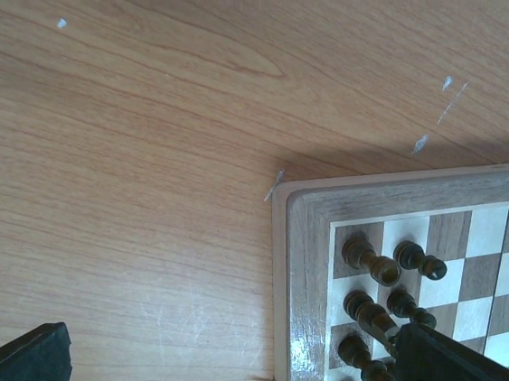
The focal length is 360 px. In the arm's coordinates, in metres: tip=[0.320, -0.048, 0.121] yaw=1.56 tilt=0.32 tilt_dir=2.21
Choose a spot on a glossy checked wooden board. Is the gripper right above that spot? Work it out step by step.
Glossy checked wooden board: pixel (462, 214)
Going straight down, the gripper lands at: (184, 235)
Error right in the image ≈ 0.160 m
Error up in the image ≈ 0.010 m
Image right, in the arm's axes = (cos(yaw), sin(yaw)) = (cos(1.56), sin(1.56)) = (0.011, 1.000)
Image up, in the arm's axes = (-sin(yaw), cos(yaw)) = (-1.000, 0.011)
Move = error right * image right + error up * image up = 0.160 * (0.011, 1.000) + 0.010 * (-1.000, 0.011) = (-0.008, 0.160) m
Target = tip + move = (0.320, -0.048) + (-0.008, 0.160) = (0.312, 0.112) m
Distance to move = sqrt((-0.008)^2 + 0.160^2) = 0.160 m
Lined up (within 0.02 m)? 0.160 >= 0.02, so no
